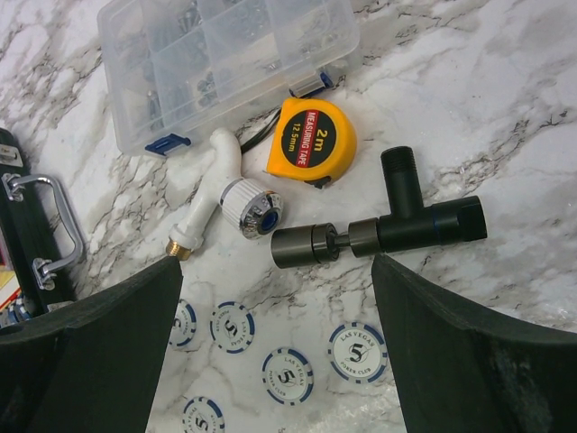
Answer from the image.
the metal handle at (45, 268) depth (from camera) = 33.3 centimeters
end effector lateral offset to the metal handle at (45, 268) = left: 22.7 centimeters
